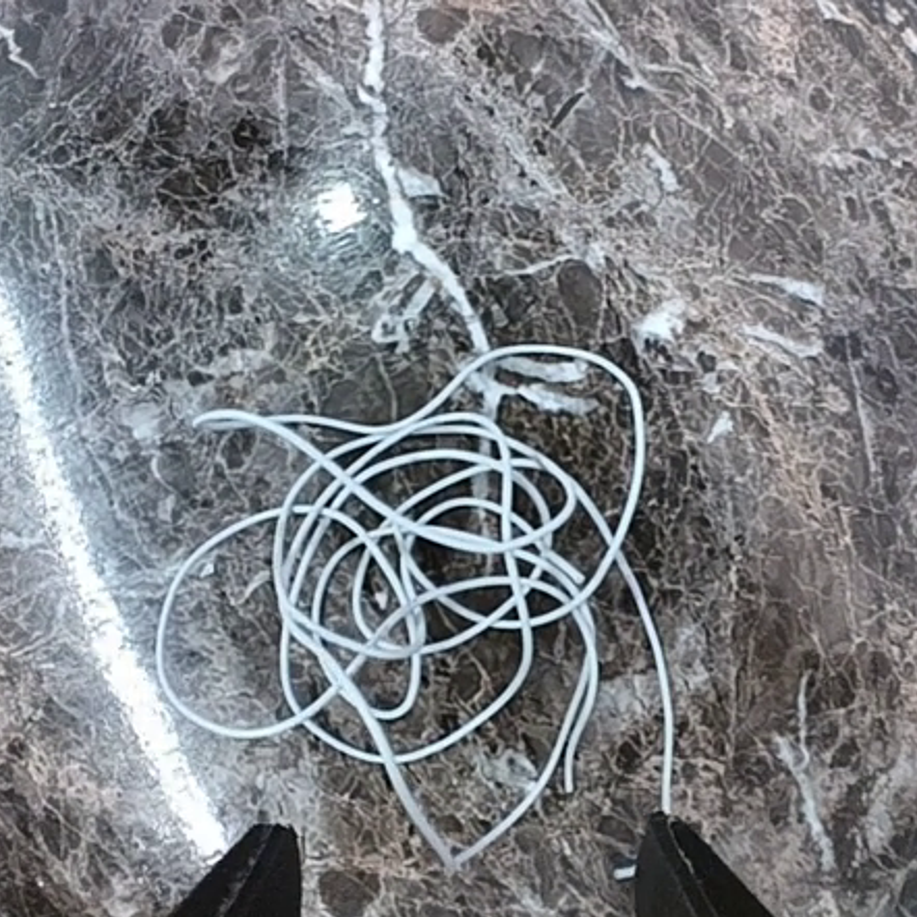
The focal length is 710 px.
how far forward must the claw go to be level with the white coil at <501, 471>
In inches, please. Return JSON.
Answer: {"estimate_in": 3.4}
